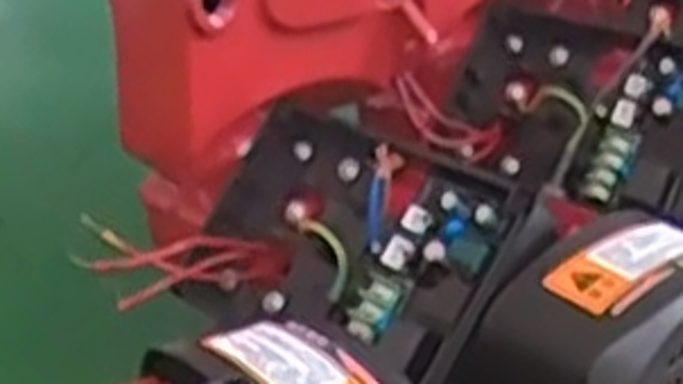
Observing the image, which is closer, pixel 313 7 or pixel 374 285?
pixel 374 285

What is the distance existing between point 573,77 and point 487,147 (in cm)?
5.2

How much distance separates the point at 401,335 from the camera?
1.566 feet

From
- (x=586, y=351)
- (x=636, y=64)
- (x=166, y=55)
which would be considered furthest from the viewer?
(x=636, y=64)

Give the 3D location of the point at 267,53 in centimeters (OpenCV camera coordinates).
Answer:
(-2.7, -5.2, 55.1)

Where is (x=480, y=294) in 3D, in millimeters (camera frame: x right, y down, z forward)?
(46, 34, 470)

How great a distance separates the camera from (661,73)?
607 mm

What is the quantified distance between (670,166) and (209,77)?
19.7 cm

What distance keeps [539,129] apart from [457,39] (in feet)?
0.30

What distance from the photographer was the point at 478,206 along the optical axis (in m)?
0.48

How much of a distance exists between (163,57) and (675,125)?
216 millimetres

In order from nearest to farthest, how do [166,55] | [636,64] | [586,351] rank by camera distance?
[586,351] → [166,55] → [636,64]

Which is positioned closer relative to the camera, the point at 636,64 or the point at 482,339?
the point at 482,339

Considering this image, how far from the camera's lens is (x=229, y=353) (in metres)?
0.43

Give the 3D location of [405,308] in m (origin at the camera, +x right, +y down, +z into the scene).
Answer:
(0.022, 0.039, 0.485)

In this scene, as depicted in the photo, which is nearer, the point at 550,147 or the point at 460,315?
the point at 460,315

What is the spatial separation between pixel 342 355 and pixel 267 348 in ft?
0.07

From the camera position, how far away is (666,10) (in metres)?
0.76

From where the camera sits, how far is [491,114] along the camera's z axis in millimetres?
658

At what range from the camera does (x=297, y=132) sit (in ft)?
1.79

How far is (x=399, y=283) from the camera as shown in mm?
490

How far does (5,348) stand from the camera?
0.63m

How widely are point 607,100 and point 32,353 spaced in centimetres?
27.2
